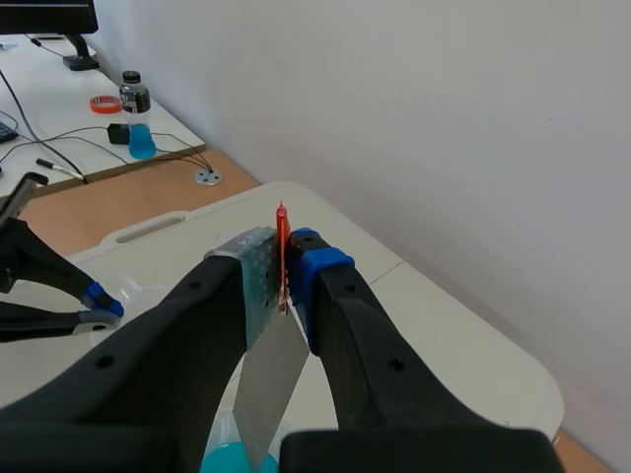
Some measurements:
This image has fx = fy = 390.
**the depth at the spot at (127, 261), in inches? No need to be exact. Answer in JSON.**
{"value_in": 20}

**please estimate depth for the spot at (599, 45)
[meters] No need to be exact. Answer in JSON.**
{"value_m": 0.44}

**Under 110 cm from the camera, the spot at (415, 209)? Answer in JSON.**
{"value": true}

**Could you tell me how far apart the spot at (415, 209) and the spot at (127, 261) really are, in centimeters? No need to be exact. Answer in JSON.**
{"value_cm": 49}

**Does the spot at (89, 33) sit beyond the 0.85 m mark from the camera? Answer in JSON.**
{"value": true}

